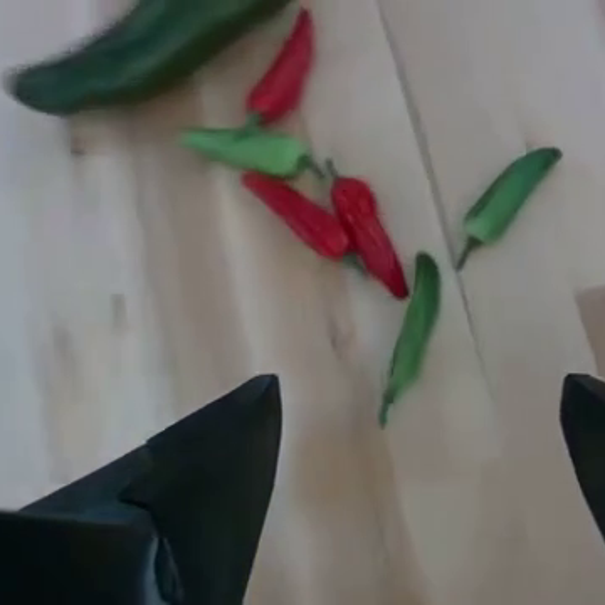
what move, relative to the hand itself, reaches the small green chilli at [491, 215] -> 4 cm to the right, then 2 cm up, then 12 cm forward
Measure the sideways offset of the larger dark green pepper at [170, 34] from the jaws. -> 9 cm to the left
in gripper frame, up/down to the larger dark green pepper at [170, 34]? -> 8 cm up
